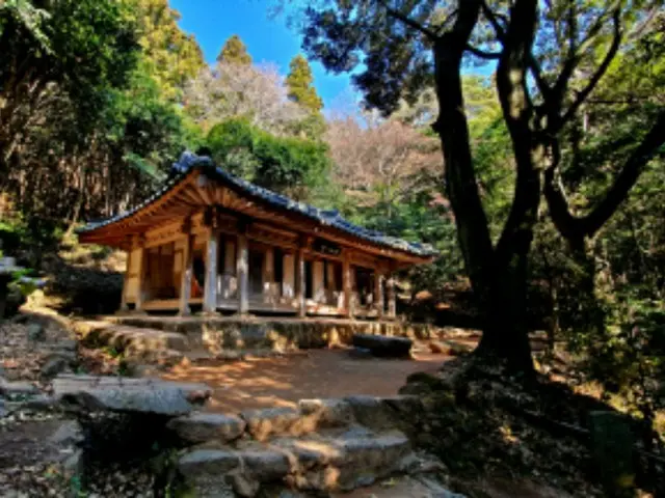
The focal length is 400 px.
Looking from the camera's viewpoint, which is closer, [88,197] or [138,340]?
[138,340]

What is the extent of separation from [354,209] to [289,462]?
68.5 feet

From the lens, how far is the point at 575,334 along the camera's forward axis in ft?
15.6

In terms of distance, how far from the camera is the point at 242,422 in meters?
3.38

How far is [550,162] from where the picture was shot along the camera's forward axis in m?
6.90

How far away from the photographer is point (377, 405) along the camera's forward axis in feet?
14.6

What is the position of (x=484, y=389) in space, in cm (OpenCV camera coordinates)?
(191, 177, 503)

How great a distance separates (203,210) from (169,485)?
6.71 metres

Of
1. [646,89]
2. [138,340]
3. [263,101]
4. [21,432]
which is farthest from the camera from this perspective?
[263,101]

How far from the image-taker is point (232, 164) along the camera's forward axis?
18797mm

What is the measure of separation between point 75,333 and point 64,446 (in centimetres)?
625

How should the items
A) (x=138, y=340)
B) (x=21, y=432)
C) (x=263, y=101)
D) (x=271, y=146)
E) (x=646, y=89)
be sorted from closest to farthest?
1. (x=21, y=432)
2. (x=138, y=340)
3. (x=646, y=89)
4. (x=271, y=146)
5. (x=263, y=101)

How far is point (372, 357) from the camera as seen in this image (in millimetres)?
8898

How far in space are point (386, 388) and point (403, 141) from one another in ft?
63.5

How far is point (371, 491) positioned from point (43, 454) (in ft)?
7.79

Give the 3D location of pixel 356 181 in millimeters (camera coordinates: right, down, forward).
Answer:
(1532, -4270, 25156)

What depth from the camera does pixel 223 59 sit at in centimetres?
3375

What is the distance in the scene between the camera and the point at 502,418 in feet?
15.5

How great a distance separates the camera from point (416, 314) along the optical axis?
1914cm

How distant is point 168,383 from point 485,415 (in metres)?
3.54

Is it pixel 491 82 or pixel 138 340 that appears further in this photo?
pixel 491 82

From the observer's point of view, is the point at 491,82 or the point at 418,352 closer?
the point at 418,352

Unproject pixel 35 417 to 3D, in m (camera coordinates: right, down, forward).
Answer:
(-2.37, 1.35, 3.21)
